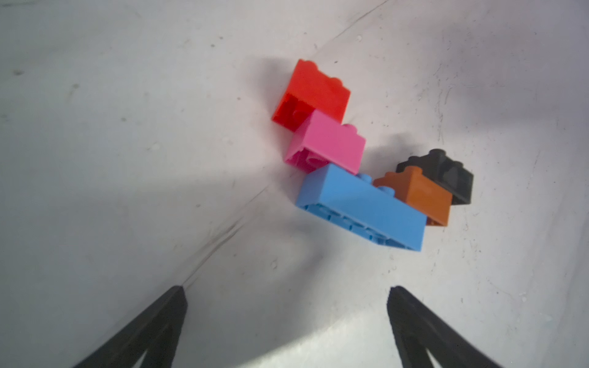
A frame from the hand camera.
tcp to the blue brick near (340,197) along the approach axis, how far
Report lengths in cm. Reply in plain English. Measured along the approach axis, the fingertips are short of the blue brick near (340,197) by 2.2 cm.
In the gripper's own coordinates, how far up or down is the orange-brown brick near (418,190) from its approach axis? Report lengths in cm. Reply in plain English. The up/down move of the end effector in its own frame that lines it up with the orange-brown brick near (418,190) is 3.3 cm up.
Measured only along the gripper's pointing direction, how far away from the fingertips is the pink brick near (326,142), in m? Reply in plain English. Depth-wise, along the approach, the pink brick near (326,142) lies in front of the fingers by 0.034 m.
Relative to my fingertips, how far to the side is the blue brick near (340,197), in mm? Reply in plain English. Lining my fingers up with the blue brick near (340,197) takes a sideways move of 24 mm right.
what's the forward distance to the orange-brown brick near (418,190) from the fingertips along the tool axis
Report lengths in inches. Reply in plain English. The along-axis distance from the fingertips to the orange-brown brick near (418,190) works out to 1.4 in.
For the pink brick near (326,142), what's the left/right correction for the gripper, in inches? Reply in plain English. Lining my fingers up with the pink brick near (326,142) takes a sideways move of 0.7 in right.
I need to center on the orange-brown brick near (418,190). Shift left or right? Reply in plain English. In this image, the orange-brown brick near (418,190) sits on the gripper's right.
